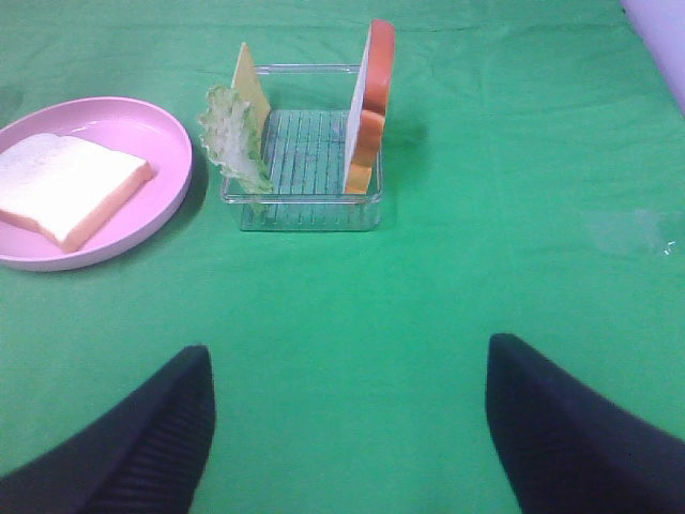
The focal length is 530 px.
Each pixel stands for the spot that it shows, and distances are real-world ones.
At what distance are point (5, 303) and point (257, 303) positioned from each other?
0.20 m

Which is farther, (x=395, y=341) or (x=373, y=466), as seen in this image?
(x=395, y=341)

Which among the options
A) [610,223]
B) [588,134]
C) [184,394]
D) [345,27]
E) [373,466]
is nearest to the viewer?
[184,394]

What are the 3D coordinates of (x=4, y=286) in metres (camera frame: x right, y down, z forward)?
(-0.269, 0.039, 0.430)

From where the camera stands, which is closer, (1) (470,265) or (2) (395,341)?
(2) (395,341)

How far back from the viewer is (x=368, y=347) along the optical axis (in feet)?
1.28

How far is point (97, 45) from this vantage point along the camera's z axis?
66.6 cm

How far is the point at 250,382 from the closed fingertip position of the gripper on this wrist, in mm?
270

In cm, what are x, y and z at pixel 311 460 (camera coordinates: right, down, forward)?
(-1.9, 14.1, 33.9)

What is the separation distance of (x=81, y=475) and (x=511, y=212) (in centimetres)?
44.7

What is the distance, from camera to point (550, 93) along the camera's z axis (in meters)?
0.59

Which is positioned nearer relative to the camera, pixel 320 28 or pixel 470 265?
pixel 470 265

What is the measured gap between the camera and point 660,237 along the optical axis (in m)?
0.45

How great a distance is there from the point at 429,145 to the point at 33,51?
1.628ft

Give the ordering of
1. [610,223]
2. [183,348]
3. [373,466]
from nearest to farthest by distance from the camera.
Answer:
[373,466], [183,348], [610,223]

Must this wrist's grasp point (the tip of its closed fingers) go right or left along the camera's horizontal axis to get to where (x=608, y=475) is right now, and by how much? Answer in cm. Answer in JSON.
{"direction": "right", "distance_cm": 3.5}

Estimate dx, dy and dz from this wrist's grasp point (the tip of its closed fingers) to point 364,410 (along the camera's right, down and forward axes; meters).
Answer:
(0.015, 0.085, 0.238)

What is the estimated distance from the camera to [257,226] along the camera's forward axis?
1.519ft

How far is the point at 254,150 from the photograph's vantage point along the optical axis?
46.3 centimetres

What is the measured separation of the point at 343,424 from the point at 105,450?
0.29 metres

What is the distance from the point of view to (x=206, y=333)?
39.9 cm

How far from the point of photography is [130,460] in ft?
0.25

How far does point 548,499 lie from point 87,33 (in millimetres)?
754

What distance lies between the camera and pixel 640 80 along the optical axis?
0.60m

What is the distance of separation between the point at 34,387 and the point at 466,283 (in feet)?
1.06

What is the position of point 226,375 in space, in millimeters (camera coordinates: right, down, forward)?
(-82, 97, 377)

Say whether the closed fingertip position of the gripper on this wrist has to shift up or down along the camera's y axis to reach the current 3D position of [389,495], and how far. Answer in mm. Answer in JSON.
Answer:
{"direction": "down", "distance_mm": 125}
